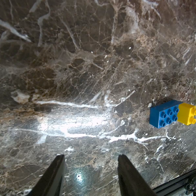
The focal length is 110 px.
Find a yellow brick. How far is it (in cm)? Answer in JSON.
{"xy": [187, 113], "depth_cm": 19.2}
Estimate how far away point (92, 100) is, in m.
0.153
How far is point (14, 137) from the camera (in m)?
0.126
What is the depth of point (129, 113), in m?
0.186
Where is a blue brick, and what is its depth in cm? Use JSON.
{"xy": [163, 113], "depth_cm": 18.7}
